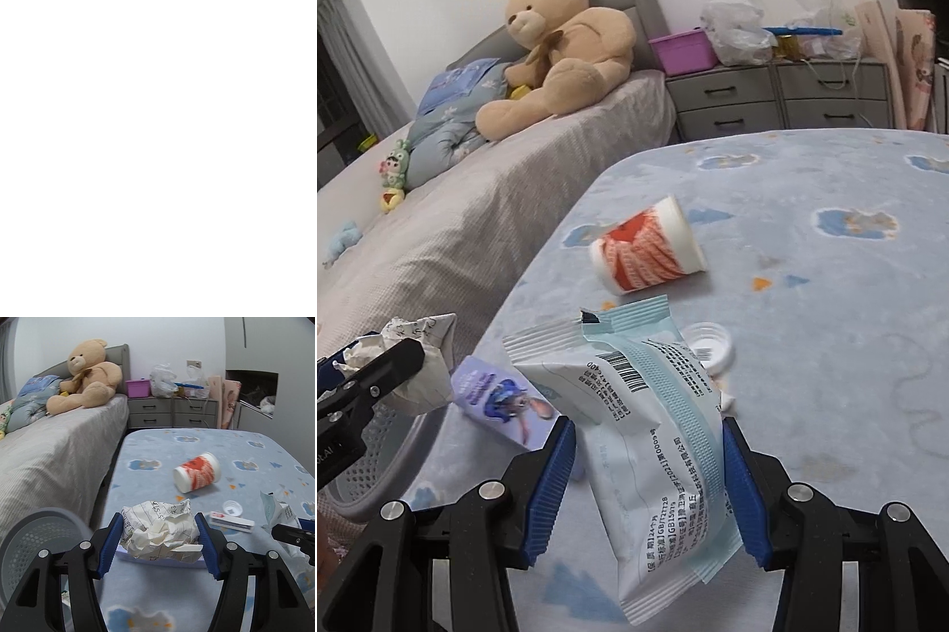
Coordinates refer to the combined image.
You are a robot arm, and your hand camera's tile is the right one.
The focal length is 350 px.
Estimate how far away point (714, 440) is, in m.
0.110
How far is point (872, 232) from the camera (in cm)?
25.8
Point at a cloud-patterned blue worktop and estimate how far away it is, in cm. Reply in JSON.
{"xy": [872, 298], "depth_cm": 21.7}
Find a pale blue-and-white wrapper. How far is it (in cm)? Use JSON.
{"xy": [646, 445], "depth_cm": 10.5}
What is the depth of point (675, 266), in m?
0.266
